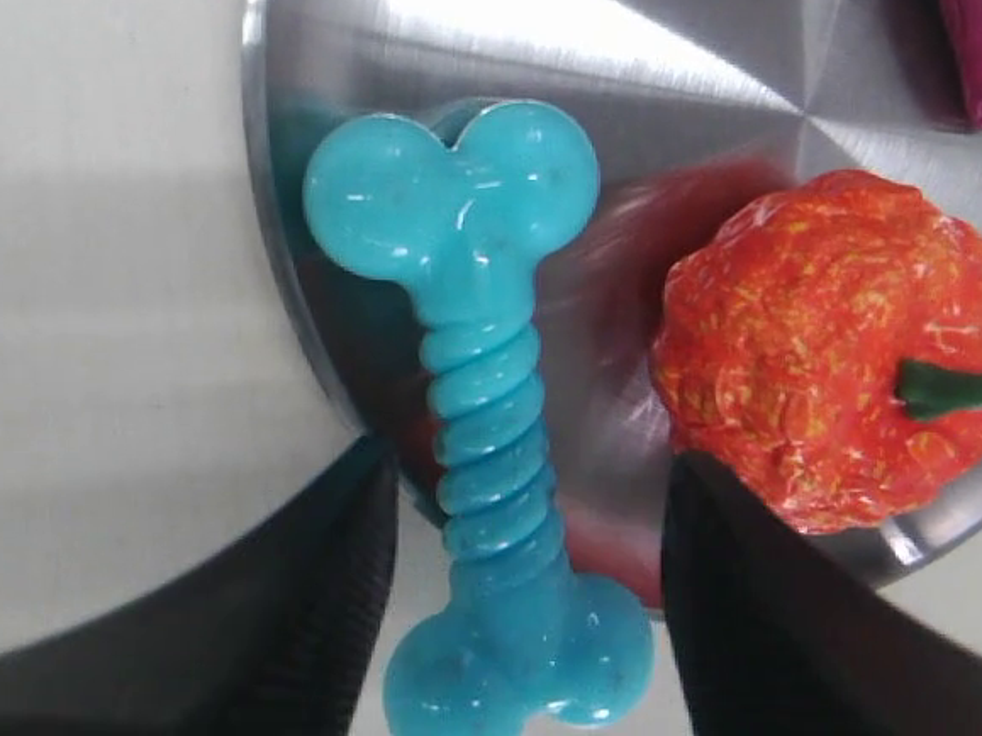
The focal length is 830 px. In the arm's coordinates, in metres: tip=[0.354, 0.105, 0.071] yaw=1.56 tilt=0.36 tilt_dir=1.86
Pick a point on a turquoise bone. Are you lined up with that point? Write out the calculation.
Turquoise bone: at (485, 414)
Where the gripper would land: (435, 405)
Error right in the picture: about 0.008 m
Error up in the picture: about -0.001 m
Picture right, in the arm's axes = (cos(yaw), sin(yaw)) = (cos(1.56), sin(1.56)) = (0.011, 1.000)
Picture up, in the arm's axes = (-sin(yaw), cos(yaw)) = (-1.000, 0.011)
Move = error right * picture right + error up * picture up = 0.008 * (0.011, 1.000) + (-0.001) * (-1.000, 0.011) = (0.001, 0.008) m
Target = tip + move = (0.354, 0.105) + (0.001, 0.008) = (0.355, 0.113) m
Length of the move = sqrt(0.001^2 + 0.008^2) = 0.008 m
Lined up (within 0.02 m)? 0.008 < 0.02, so yes
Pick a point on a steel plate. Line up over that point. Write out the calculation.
Steel plate: at (485, 26)
Where the gripper would land: (435, 405)
Error right in the picture: about 0.018 m
Error up in the picture: about 0.074 m
Picture right, in the arm's axes = (cos(yaw), sin(yaw)) = (cos(1.56), sin(1.56)) = (0.011, 1.000)
Picture up, in the arm's axes = (-sin(yaw), cos(yaw)) = (-1.000, 0.011)
Move = error right * picture right + error up * picture up = 0.018 * (0.011, 1.000) + 0.074 * (-1.000, 0.011) = (-0.074, 0.019) m
Target = tip + move = (0.354, 0.105) + (-0.074, 0.019) = (0.280, 0.124) m
Length of the move = sqrt((-0.074)^2 + 0.019^2) = 0.076 m
Already lined up (within 0.02 m)? 0.076 >= 0.02, so no
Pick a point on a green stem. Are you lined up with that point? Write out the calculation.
Green stem: at (952, 390)
Where the gripper would land: (435, 405)
Error right in the picture: about 0.095 m
Error up in the picture: about 0.006 m
Picture right, in the arm's axes = (cos(yaw), sin(yaw)) = (cos(1.56), sin(1.56)) = (0.011, 1.000)
Picture up, in the arm's axes = (-sin(yaw), cos(yaw)) = (-1.000, 0.011)
Move = error right * picture right + error up * picture up = 0.095 * (0.011, 1.000) + 0.006 * (-1.000, 0.011) = (-0.005, 0.095) m
Target = tip + move = (0.354, 0.105) + (-0.005, 0.095) = (0.349, 0.200) m
Length of the move = sqrt((-0.005)^2 + 0.095^2) = 0.095 m
Lined up (within 0.02 m)? 0.095 >= 0.02, so no
